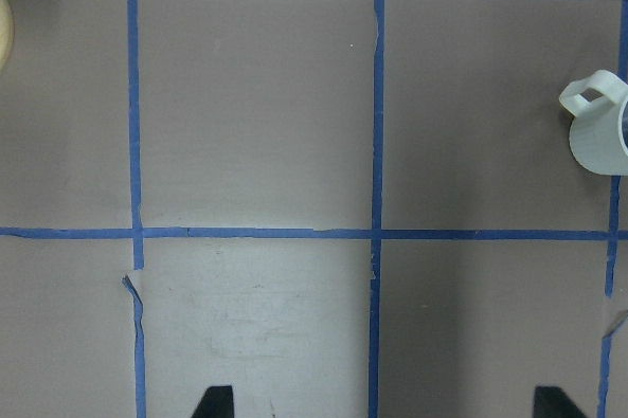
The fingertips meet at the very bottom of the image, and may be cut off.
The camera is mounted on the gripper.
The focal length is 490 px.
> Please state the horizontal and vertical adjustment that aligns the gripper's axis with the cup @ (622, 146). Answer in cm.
Move 21.4 centimetres right and 9.1 centimetres up.
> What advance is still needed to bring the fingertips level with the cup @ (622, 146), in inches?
9.9 inches forward.
